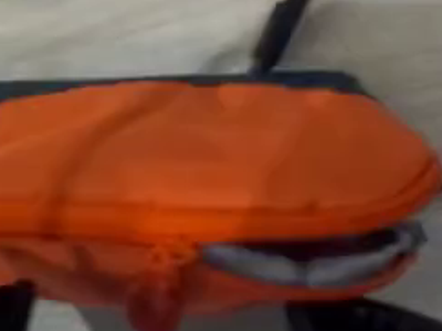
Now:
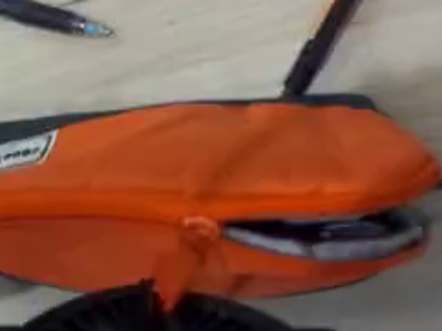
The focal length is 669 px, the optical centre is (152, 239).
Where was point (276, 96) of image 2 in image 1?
[247, 69]
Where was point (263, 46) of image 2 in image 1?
[230, 8]
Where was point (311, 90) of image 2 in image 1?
[285, 62]
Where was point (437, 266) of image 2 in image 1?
[421, 257]
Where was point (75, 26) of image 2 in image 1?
out of view
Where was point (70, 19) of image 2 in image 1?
out of view
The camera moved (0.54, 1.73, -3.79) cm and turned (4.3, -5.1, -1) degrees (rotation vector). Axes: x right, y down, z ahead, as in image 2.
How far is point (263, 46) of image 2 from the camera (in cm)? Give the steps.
Match in image 1: (230, 8)
Lens distortion: small
Corrected for the turn = (230, 8) rotated by (-4.3, 5.1, 1) degrees = (292, 62)
Disparity in x = 292 - 263 = 29 px
Pixels from centre = 292 - 152 = 140 px
Depth = (focal length * move right - pixels from centre * move ahead) / disparity = (669 * 0.54 - 140 * (-3.79)) / 29 = (361.26 - (-530.6)) / 29 = 891.86 / 29 = 30.8 cm
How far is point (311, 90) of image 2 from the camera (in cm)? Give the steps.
Match in image 1: (285, 62)
Lens distortion: small
Corrected for the turn = (285, 62) rotated by (-4.3, 5.1, 1) degrees = (348, 114)
Disparity in x = 348 - 311 = 37 px
Pixels from centre = 348 - 152 = 196 px
Depth = (focal length * move right - pixels from centre * move ahead) / disparity = (669 * 0.54 - 196 * (-3.79)) / 37 = (361.26 - (-742.84)) / 37 = 1104.1 / 37 = 29.8 cm
